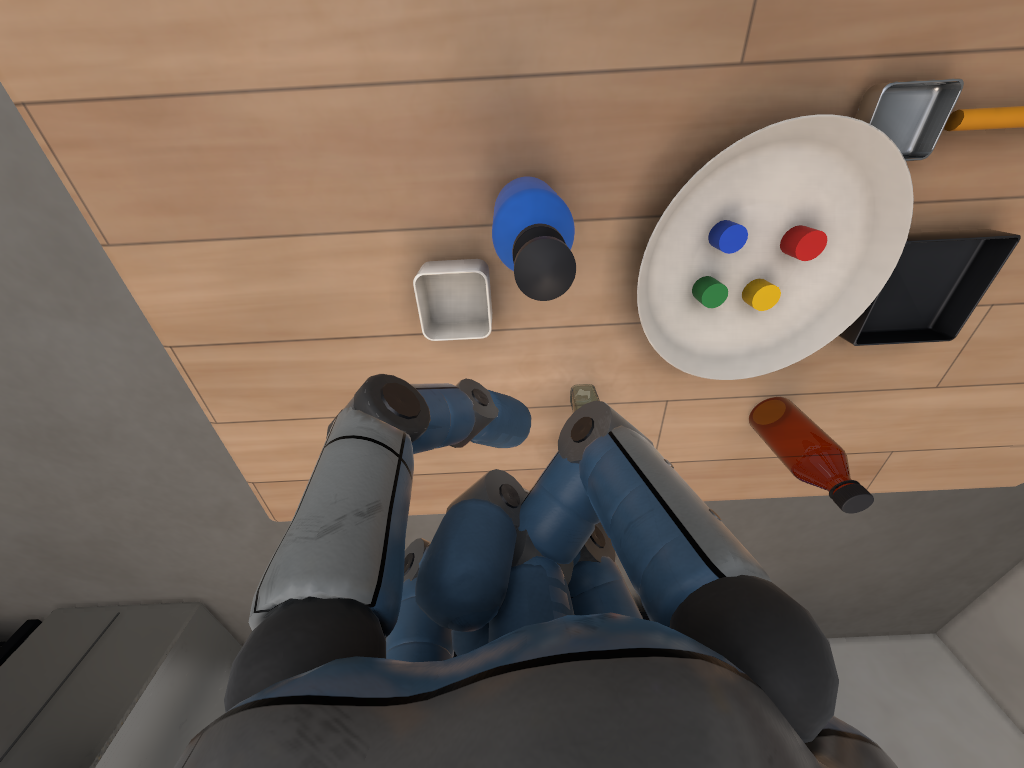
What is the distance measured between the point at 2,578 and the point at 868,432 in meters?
3.681

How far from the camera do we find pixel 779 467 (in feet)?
1.975

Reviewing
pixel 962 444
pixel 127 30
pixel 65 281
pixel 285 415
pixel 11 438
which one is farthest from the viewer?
pixel 11 438

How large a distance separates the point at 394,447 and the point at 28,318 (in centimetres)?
195.5

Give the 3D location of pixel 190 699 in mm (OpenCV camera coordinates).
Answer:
(-1762, 1729, 2075)

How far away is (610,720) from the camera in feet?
0.083

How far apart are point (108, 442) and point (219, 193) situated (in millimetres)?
1810

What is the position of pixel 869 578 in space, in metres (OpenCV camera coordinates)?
(2.082, 1.133, 2.206)

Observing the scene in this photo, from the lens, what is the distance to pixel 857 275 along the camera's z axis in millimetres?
407

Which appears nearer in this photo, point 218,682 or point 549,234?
point 549,234

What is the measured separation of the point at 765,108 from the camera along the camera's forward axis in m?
0.346

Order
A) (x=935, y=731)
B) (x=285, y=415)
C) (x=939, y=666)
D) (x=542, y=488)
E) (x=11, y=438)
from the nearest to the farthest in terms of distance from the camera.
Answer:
(x=542, y=488) < (x=285, y=415) < (x=11, y=438) < (x=935, y=731) < (x=939, y=666)

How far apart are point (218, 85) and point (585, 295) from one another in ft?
1.281

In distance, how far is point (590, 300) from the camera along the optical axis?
0.443m

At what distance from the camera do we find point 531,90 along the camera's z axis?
0.335 meters

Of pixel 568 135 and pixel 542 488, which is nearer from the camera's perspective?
pixel 542 488

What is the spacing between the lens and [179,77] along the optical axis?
32.5 centimetres

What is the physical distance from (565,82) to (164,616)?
3083 mm

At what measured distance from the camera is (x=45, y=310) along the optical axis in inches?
47.95

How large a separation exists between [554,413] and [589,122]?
33.7 cm

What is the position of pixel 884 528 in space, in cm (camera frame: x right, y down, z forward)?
(191.5, 74.3, 194.7)

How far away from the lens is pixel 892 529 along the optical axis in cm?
195.3

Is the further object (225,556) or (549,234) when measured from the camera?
(225,556)
